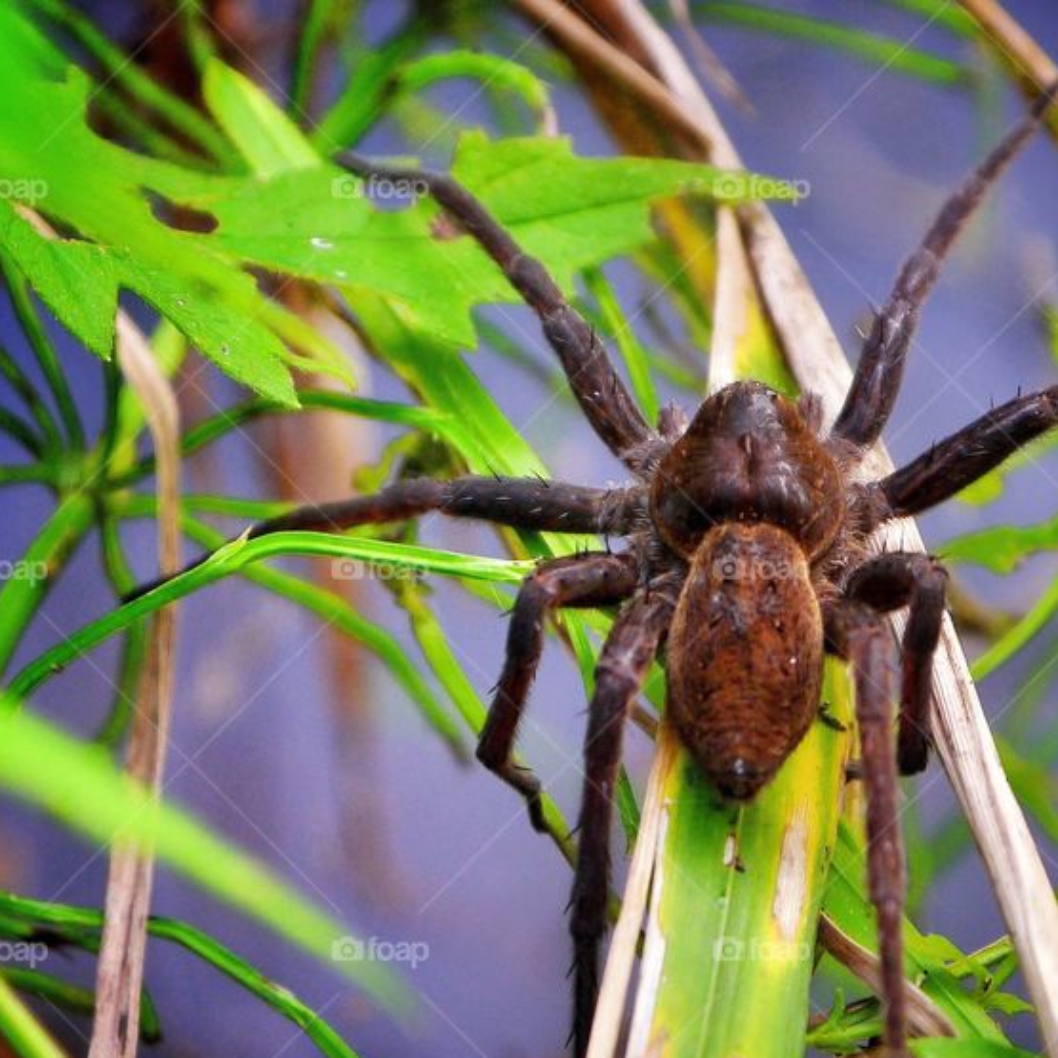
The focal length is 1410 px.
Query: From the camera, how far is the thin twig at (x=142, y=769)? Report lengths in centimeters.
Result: Approximately 7.2 cm
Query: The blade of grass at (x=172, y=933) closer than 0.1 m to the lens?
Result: Yes
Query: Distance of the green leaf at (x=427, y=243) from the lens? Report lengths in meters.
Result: Approximately 0.072 m
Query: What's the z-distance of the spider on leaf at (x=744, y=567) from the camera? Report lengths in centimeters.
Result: Approximately 6.8 cm
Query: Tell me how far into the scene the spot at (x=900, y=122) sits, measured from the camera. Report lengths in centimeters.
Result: Approximately 10.5 cm
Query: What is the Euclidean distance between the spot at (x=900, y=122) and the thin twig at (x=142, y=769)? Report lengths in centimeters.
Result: Approximately 7.0 cm
